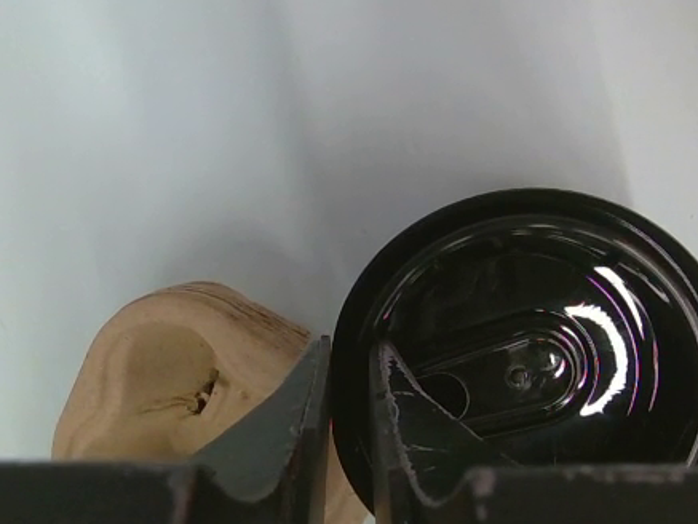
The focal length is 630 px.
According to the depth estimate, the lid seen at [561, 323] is 14.6 centimetres from the camera.
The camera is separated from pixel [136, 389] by 20.7 centimetres.
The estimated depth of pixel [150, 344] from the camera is 20.1 centimetres.
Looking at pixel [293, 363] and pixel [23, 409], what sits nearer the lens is pixel [293, 363].
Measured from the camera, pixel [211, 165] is 24.9 centimetres away.
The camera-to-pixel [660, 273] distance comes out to 13.1 centimetres.
